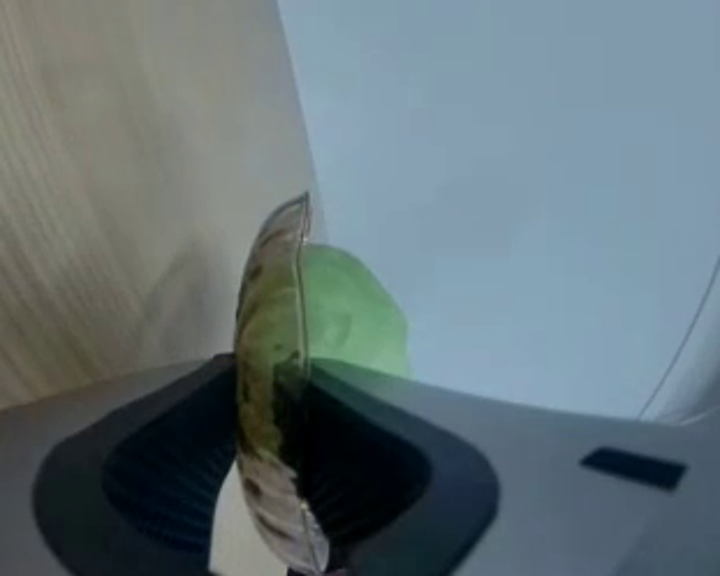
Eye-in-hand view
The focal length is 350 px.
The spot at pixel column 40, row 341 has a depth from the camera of 9.6 centimetres.
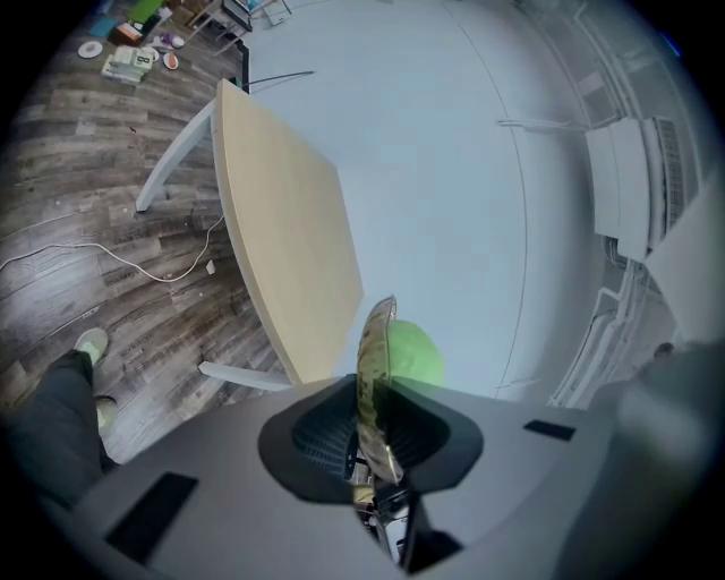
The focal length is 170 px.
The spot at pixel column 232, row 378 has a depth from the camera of 58.9 centimetres.
